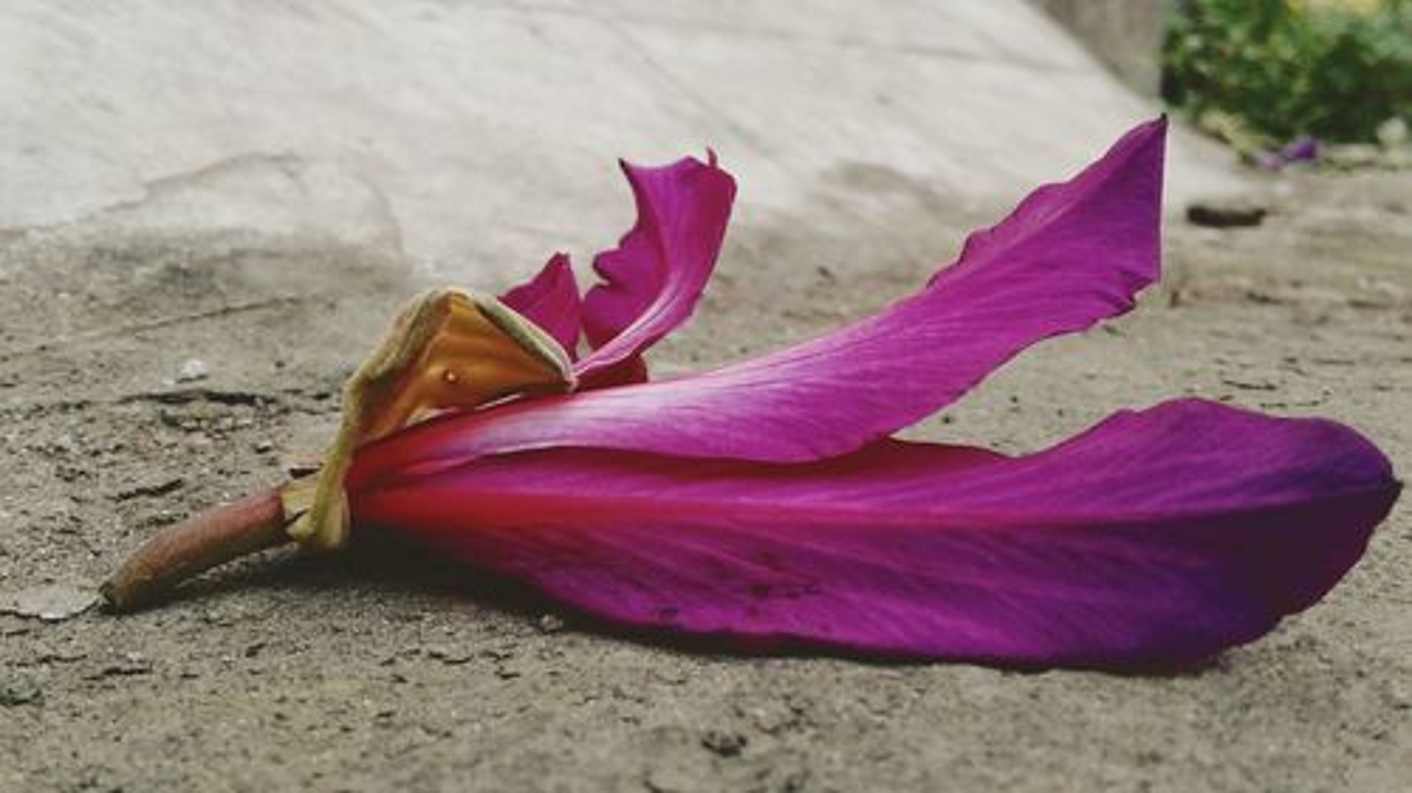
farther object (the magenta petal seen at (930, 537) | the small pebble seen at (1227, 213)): small pebble
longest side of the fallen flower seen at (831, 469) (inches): 3.2
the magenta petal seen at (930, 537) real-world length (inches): 2.5
